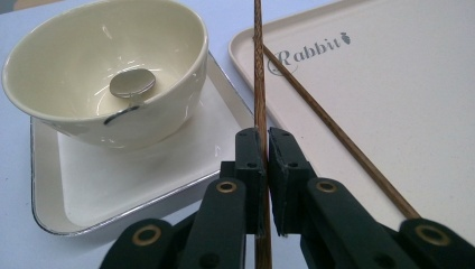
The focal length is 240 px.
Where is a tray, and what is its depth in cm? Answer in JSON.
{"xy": [96, 183], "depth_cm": 17.0}
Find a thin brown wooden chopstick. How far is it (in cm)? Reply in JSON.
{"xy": [398, 200], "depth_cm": 15.6}
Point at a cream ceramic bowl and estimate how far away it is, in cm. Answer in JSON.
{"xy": [114, 36], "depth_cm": 19.5}
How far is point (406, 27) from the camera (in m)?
0.262
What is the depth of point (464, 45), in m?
0.244
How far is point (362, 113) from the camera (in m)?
0.199
